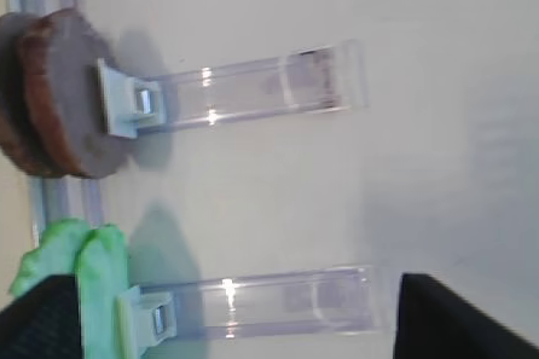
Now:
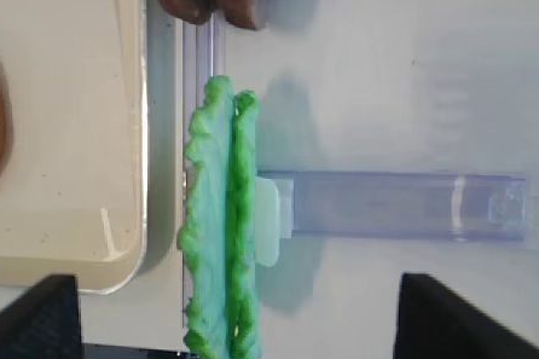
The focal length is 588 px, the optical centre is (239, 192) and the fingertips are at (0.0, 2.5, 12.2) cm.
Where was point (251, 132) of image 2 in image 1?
[99, 260]
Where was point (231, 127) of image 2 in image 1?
[73, 260]
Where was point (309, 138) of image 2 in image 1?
[183, 255]
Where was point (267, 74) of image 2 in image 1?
[141, 205]
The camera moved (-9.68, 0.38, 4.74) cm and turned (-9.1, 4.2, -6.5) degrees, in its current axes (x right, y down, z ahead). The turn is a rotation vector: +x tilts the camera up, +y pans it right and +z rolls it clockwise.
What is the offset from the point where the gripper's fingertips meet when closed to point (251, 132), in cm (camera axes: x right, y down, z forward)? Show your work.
Same point in image 1: (99, 260)
Lens distortion: small
Corrected for the turn = (99, 260) rotated by (9.1, -4.2, 6.5) degrees = (52, 148)
Parallax in x = 52 - 251 = -199 px
Pixels from centre = 52 - 239 = -187 px
Depth = (focal length * move right - pixels from centre * move ahead) / parallax = (588 * (-9.68) - (-187) * 4.74) / (-199) = (-5691.84 - (-886.38)) / (-199) = -4805.46 / (-199) = 24.1 cm
Right of the camera = (x - centre x) * depth / focal length = (251 - 239) * 24.1 / 588 = 0.5 cm
Down from the camera = (y - centre y) * depth / focal length = (132 - 192) * 24.1 / 588 = -2.5 cm
Offset = (right, down, depth) - fingertips = (0.5, -2.5, 24.1) - (0.0, 2.5, 12.2) = (0.5, -5.0, 11.9) cm
Would closing now pinch that exact spot? no
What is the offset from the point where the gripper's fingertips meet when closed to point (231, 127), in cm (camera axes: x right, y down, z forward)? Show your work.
Same point in image 1: (73, 260)
Lens distortion: small
Corrected for the turn = (73, 260) rotated by (9.1, -4.2, 6.5) degrees = (25, 145)
Parallax in x = 25 - 231 = -206 px
Pixels from centre = 25 - 239 = -214 px
Depth = (focal length * move right - pixels from centre * move ahead) / parallax = (588 * (-9.68) - (-214) * 4.74) / (-206) = (-5691.84 - (-1014.36)) / (-206) = -4677.48 / (-206) = 22.7 cm
Right of the camera = (x - centre x) * depth / focal length = (231 - 239) * 22.7 / 588 = -0.3 cm
Down from the camera = (y - centre y) * depth / focal length = (127 - 192) * 22.7 / 588 = -2.5 cm
Offset = (right, down, depth) - fingertips = (-0.3, -2.5, 22.7) - (0.0, 2.5, 12.2) = (-0.3, -5.0, 10.5) cm
Would closing now pinch that exact spot? no
